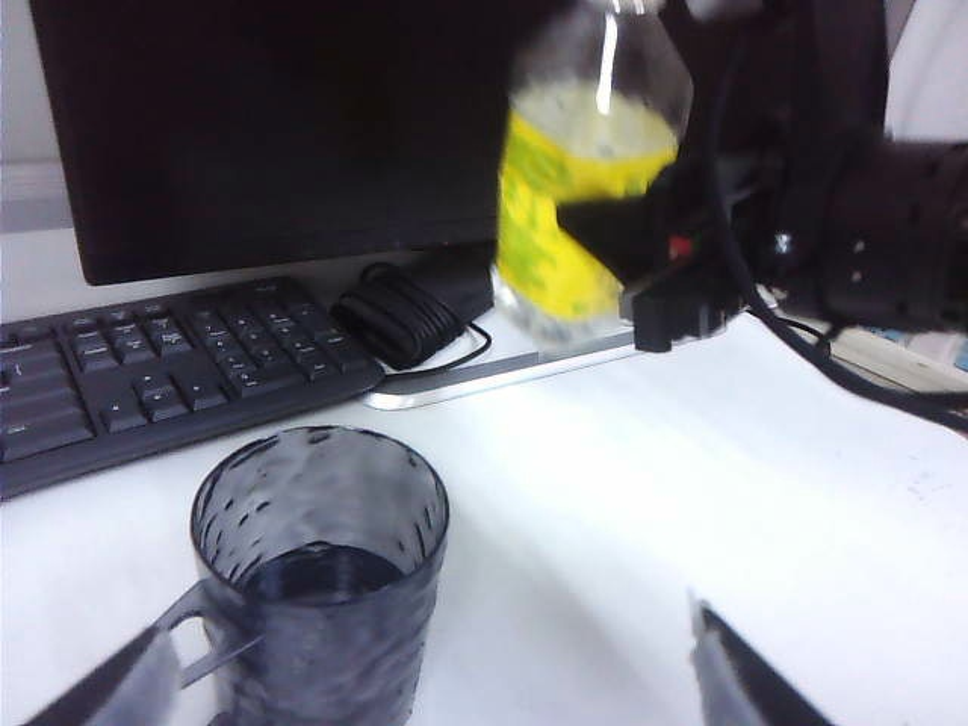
Operator: In standard image coordinates, is the x value of the black keyboard near (106,386) less than half the image width?
Robot: yes
Operator: In the image, which direction should the bottle near (602,83) be nudged to increase its distance from the cup near (321,522), left or right?
Robot: right
Operator: Sweeping your eyes left to right across the picture, which one do you see second, the cup near (321,522) or the bottle near (602,83)?
Robot: the bottle
